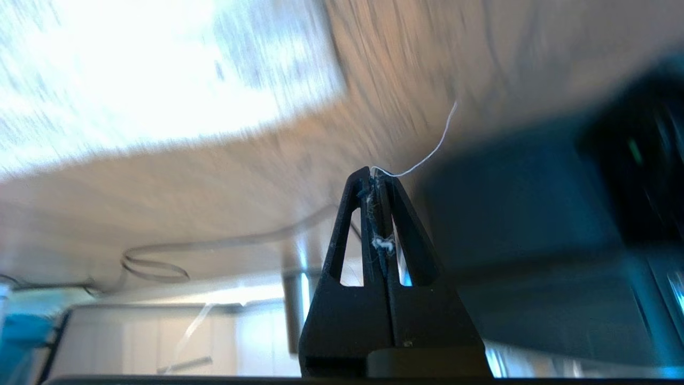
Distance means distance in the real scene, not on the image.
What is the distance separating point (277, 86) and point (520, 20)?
0.208m

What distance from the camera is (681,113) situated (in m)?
0.267

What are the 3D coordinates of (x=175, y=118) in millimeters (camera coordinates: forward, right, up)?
(298, -144, 69)

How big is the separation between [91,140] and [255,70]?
0.182 m

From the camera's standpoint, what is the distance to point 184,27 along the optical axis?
21.3 centimetres

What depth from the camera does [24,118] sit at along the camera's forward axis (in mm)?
281

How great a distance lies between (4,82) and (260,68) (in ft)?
0.582

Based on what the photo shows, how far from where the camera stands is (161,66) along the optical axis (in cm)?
24.0

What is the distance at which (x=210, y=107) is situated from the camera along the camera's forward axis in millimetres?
291

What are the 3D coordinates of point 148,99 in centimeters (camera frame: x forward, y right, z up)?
(27.0, -15.2, 7.8)

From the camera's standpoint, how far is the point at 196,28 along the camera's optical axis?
0.215 metres

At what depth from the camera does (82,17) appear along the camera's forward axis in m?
0.199

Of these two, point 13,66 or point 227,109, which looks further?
point 227,109

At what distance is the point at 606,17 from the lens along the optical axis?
11.11 inches

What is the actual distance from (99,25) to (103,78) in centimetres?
5.1

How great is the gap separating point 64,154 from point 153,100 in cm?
14.8

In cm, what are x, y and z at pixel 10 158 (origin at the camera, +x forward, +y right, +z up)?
(33.9, -32.8, 4.1)

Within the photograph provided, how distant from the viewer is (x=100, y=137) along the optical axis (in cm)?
31.8

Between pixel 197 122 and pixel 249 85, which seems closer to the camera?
pixel 249 85

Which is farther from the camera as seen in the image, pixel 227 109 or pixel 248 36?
pixel 227 109

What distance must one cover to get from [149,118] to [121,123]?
0.094 feet
